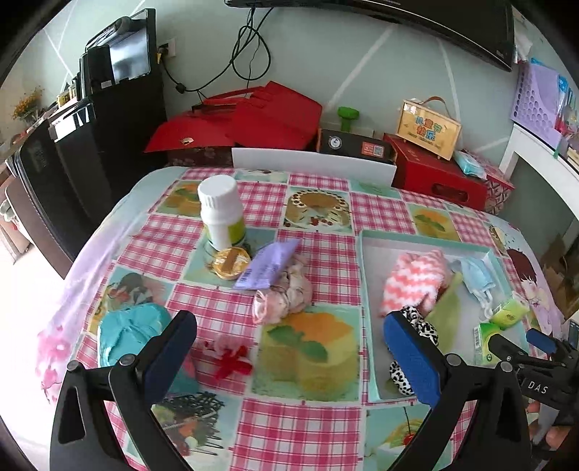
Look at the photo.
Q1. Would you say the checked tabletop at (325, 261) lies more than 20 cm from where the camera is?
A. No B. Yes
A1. B

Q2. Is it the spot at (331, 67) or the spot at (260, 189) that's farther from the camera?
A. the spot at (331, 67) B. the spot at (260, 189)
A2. A

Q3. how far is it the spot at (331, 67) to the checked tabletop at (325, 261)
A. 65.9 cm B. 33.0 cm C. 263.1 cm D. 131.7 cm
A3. A

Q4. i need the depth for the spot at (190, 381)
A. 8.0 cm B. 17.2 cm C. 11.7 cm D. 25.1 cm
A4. B

